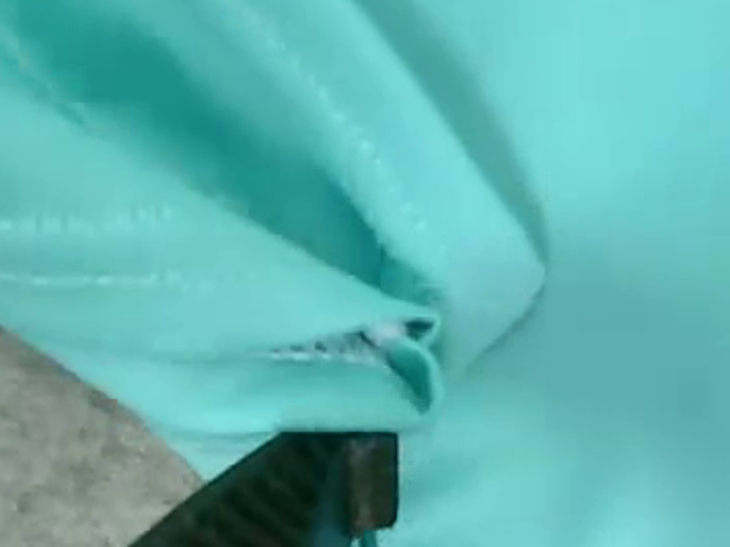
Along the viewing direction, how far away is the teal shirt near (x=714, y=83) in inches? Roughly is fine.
4 in
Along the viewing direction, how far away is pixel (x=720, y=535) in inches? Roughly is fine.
5 in
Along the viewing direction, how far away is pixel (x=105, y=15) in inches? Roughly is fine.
5 in
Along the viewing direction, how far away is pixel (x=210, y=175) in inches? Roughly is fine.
5 in
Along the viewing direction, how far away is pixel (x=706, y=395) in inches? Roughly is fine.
5 in
